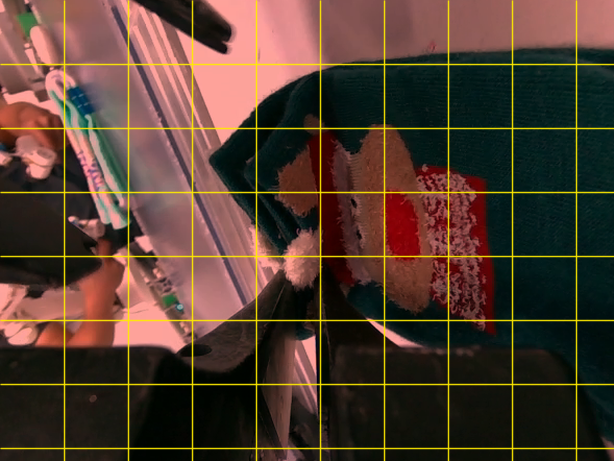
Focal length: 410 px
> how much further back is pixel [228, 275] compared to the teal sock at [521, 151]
10.0 in.
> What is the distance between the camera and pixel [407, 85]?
3.4 in.
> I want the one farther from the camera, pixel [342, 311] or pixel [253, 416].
Pixel [342, 311].
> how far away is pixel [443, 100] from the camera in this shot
3.2 in.
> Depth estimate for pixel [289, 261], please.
4.8 in.
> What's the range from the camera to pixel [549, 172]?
2.8 in.
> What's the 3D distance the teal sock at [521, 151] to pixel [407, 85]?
1.1 in.
